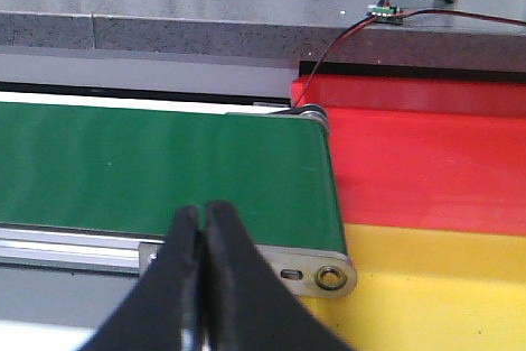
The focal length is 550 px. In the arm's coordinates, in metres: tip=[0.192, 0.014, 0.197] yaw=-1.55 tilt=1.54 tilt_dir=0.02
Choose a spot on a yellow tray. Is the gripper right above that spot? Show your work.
Yellow tray: at (448, 301)
Spot straight below the gripper: below the image
Error right in the image ≈ 0.148 m
Error up in the image ≈ 0.178 m
Image right, in the arm's axes = (cos(yaw), sin(yaw)) = (cos(-1.55), sin(-1.55)) = (0.021, -1.000)
Image up, in the arm's axes = (-sin(yaw), cos(yaw)) = (1.000, 0.021)
Move = error right * image right + error up * image up = 0.148 * (0.021, -1.000) + 0.178 * (1.000, 0.021) = (0.181, -0.144) m
Target = tip + move = (0.192, 0.014) + (0.181, -0.144) = (0.373, -0.130) m
Length of the move = sqrt(0.181^2 + (-0.144)^2) = 0.231 m
Lined up (within 0.02 m)? 0.231 >= 0.02, so no
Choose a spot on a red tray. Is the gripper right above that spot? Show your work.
Red tray: at (448, 159)
Spot straight below the gripper: below the image
Error right in the image ≈ 0.215 m
Error up in the image ≈ 0.344 m
Image right, in the arm's axes = (cos(yaw), sin(yaw)) = (cos(-1.55), sin(-1.55)) = (0.021, -1.000)
Image up, in the arm's axes = (-sin(yaw), cos(yaw)) = (1.000, 0.021)
Move = error right * image right + error up * image up = 0.215 * (0.021, -1.000) + 0.344 * (1.000, 0.021) = (0.349, -0.208) m
Target = tip + move = (0.192, 0.014) + (0.349, -0.208) = (0.541, -0.194) m
Length of the move = sqrt(0.349^2 + (-0.208)^2) = 0.406 m
Lined up (within 0.02 m)? 0.406 >= 0.02, so no
